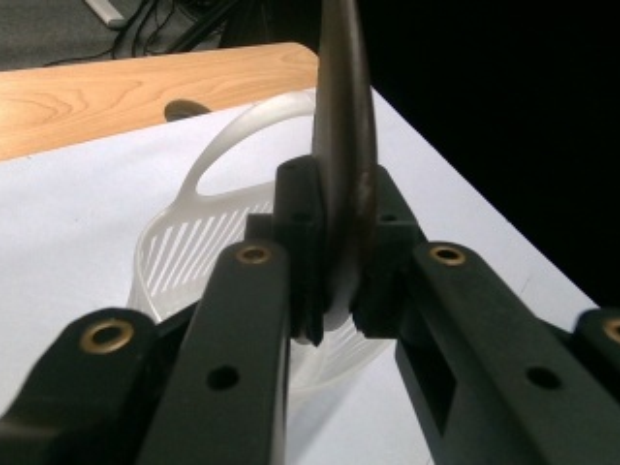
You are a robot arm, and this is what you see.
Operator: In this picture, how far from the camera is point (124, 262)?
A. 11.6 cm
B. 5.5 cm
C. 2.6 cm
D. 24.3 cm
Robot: D
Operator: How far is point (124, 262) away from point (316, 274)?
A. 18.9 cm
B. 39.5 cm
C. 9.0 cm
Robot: A
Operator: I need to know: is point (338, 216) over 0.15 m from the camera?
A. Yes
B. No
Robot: B
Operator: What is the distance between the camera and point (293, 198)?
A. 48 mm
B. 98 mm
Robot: B
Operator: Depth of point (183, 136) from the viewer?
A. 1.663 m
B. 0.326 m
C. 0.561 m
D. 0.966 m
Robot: B
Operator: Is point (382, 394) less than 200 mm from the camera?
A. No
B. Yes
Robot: A
